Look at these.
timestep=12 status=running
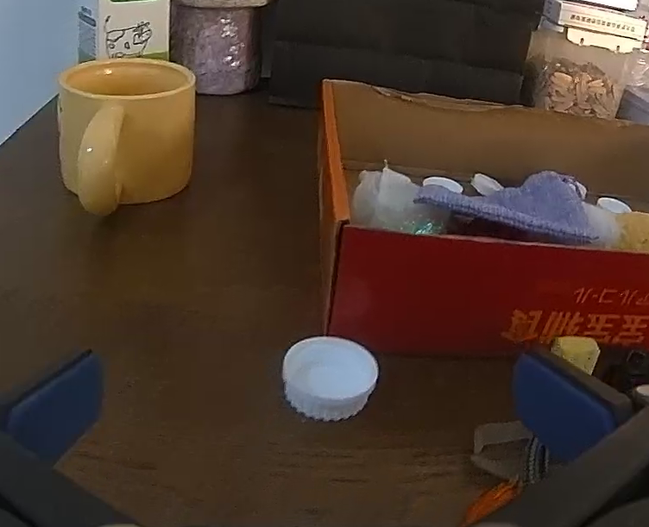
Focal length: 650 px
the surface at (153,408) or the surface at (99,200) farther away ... The surface at (99,200)
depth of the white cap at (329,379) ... 27.8 cm
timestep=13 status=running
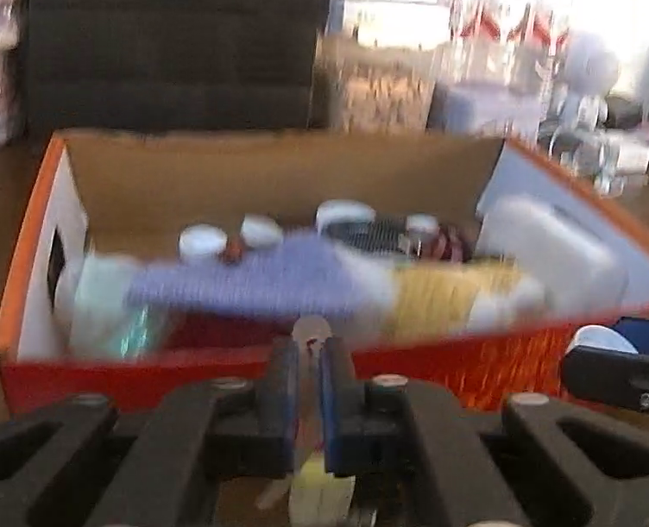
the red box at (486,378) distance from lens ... 26.3 cm
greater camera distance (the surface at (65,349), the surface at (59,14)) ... The surface at (59,14)
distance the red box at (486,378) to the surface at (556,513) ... 19.5 cm
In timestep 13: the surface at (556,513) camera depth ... 7.3 cm
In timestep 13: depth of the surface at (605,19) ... 74.2 cm
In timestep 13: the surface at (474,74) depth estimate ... 67.7 cm
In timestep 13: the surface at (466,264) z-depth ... 32.5 cm
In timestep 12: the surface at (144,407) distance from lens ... 27.0 cm
